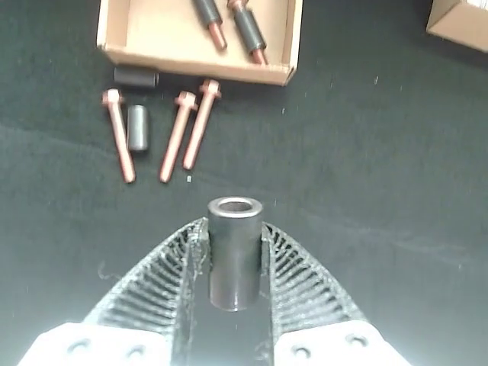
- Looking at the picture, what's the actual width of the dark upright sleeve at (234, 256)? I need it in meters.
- That'd be about 0.018 meters.
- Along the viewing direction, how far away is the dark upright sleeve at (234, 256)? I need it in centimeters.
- Somewhere near 12.1 centimeters.
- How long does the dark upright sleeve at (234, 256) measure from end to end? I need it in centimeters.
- Approximately 4.2 centimeters.
